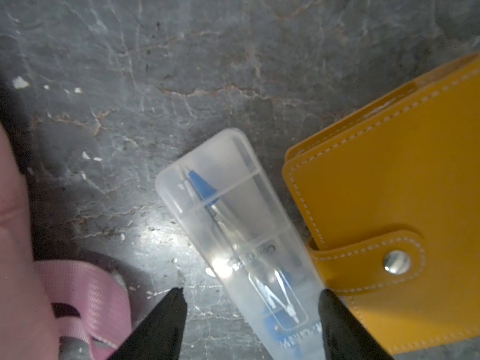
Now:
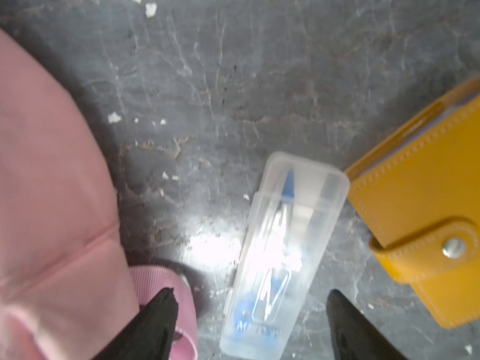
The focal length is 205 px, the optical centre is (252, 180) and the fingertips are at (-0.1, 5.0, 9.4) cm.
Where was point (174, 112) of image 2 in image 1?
[90, 79]
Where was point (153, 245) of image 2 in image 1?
[79, 236]
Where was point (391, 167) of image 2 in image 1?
[337, 146]
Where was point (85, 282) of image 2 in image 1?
out of view
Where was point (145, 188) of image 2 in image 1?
[64, 170]
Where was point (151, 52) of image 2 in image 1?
[56, 1]
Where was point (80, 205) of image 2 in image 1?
out of view
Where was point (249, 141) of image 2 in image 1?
[180, 119]
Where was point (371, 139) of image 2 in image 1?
[326, 123]
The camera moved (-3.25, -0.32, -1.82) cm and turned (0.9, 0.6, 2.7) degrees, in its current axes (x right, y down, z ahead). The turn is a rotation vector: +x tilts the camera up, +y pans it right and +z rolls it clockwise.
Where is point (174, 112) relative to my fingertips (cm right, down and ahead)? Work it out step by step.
Same point in image 1: (90, 79)
Lens distortion: small
With the camera's turn undone = (90, 79) rotated by (-0.9, -0.6, -2.7) degrees = (83, 90)
Parallax in x = 83 − 174 = -91 px
Pixels from centre = 83 − 252 = -169 px
Depth = (focal length × move right − pixels from centre × move ahead) ÷ parallax = (205 × (-3.25) − (-169) × (-1.82)) ÷ (-91) = (-666.25 − 307.58) ÷ (-91) = -973.83 ÷ (-91) = 10.7 cm
Right of the camera ≈ -4.0 cm
Down from the camera ≈ -3.3 cm
From the fingertips = (right, down, depth) − fingertips = (-4.0, -3.3, 10.7) − (-0.1, 5.0, 9.4) = (-3.9, -8.3, 1.3) cm
Would the fingertips close on that exact spot? no
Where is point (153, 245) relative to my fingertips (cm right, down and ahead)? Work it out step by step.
Same point in image 1: (79, 236)
Lens distortion: small
With the camera's turn undone = (79, 236) rotated by (-0.9, -0.6, -2.7) degrees = (77, 248)
Parallax in x = 77 − 153 = -76 px
Pixels from centre = 77 − 252 = -175 px
Depth = (focal length × move right − pixels from centre × move ahead) ÷ parallax = (205 × (-3.25) − (-175) × (-1.82)) ÷ (-76) = (-666.25 − 318.5) ÷ (-76) = -984.75 ÷ (-76) = 13.0 cm
Right of the camera ≈ -6.2 cm
Down from the camera ≈ 3.8 cm
From the fingertips = (right, down, depth) − fingertips = (-6.2, 3.8, 13.0) − (-0.1, 5.0, 9.4) = (-6.1, -1.2, 3.6) cm
Would the fingertips close on that exact spot? no
